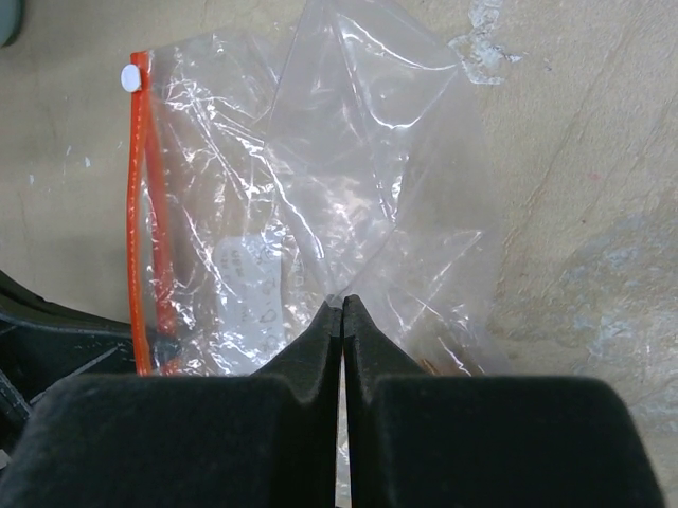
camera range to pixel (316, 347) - 3.7 in
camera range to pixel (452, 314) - 8.1 in
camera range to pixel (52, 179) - 12.5 in
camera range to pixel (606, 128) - 6.6 in
